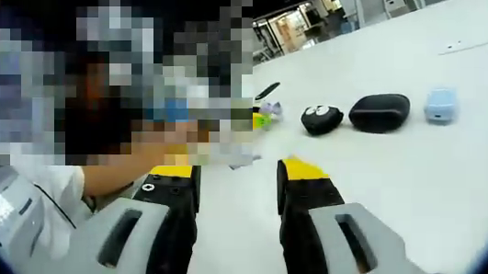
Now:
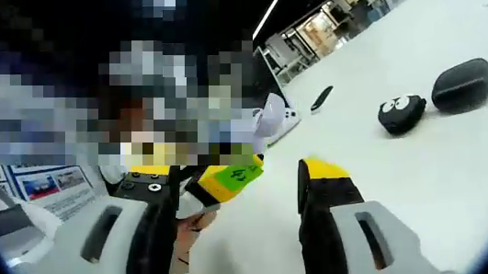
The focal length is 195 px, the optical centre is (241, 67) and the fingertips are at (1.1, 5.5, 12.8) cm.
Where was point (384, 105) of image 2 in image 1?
[309, 108]
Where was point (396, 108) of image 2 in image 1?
[316, 114]
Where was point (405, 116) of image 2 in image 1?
[322, 122]
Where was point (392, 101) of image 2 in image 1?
[316, 107]
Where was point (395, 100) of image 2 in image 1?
[318, 107]
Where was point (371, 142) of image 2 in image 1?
[291, 135]
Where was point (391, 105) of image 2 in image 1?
[313, 110]
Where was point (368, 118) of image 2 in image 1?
[294, 115]
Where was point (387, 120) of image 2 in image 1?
[307, 121]
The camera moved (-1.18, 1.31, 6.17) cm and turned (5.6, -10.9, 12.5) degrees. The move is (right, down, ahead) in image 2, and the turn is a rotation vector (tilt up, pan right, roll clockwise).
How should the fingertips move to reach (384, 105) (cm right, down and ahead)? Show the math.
Match in image 1: (309, 108)
Lens distortion: too large to triangulate
Depth by eye ≈ 20.8 cm
Right of the camera ≈ 19.4 cm
Down from the camera ≈ 5.1 cm
From the fingertips = (right, down, depth) - fingertips = (19.4, 5.1, 20.8) - (1.1, 5.5, 12.8) = (18.3, -0.4, 8.0) cm
Between the fingers? no
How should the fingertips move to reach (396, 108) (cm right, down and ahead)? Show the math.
Match in image 1: (316, 114)
Lens distortion: too large to triangulate
Depth by eye ≈ 17.8 cm
Right of the camera ≈ 19.0 cm
Down from the camera ≈ 5.0 cm
From the fingertips = (right, down, depth) - fingertips = (19.0, 5.0, 17.8) - (1.1, 5.5, 12.8) = (17.9, -0.5, 5.0) cm
Between the fingers? no
